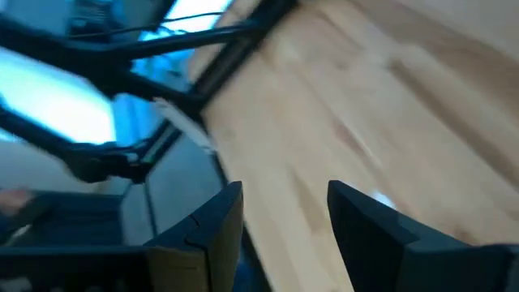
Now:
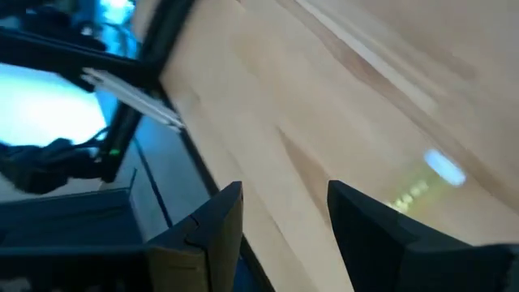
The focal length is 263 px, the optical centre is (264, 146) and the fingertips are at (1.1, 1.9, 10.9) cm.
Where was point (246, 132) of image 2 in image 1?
[265, 163]
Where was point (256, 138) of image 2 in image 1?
[272, 169]
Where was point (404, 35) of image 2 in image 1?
[369, 119]
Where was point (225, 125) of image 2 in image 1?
[250, 155]
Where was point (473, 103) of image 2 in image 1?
[401, 166]
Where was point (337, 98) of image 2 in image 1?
[329, 150]
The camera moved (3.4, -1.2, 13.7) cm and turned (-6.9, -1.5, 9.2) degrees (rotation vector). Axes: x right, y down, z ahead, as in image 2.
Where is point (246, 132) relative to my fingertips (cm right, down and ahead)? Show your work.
In image 1: (265, 163)
Lens distortion: small
Without the rotation = (265, 163) rotated by (6.9, 1.5, -9.2) degrees = (272, 130)
Disparity in x = 272 − 246 = 26 px
Pixels from centre = 272 − 264 = 8 px
Depth = (focal length × move right − pixels from centre × move ahead) / disparity = (263 × 3.4 − 8 × 13.7) / 26 = (894.2 − 109.6) / 26 = 784.6 / 26 = 30.2 cm
Right of the camera = (x − centre x) × depth / focal length = (246 − 264) × 30.2 / 263 = -2.1 cm
Down from the camera = (y − centre y) × depth / focal length = (132 − 146) × 30.2 / 263 = -1.6 cm
Offset = (right, down, depth) − fingertips = (-2.1, -1.6, 30.2) − (1.1, 1.9, 10.9) = (-3.2, -3.5, 19.3) cm
Between the fingers? no
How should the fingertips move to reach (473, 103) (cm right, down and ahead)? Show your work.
In image 1: (401, 166)
Lens distortion: small
Without the rotation = (401, 166) rotated by (6.9, 1.5, -9.2) degrees = (409, 111)
Disparity in x = 409 − 473 = -64 px
Pixels from centre = 409 − 264 = 145 px
Depth = (focal length × move right − pixels from centre × move ahead) / disparity = (263 × 3.4 − 145 × 13.7) / (-64) = (894.2 − 1986.5) / (-64) = -1092.3 / (-64) = 17.1 cm
Right of the camera ≈ 13.7 cm
Down from the camera ≈ -2.9 cm
Offset = (right, down, depth) − fingertips = (13.7, -2.9, 17.1) − (1.1, 1.9, 10.9) = (12.6, -4.8, 6.2) cm
Between the fingers? no
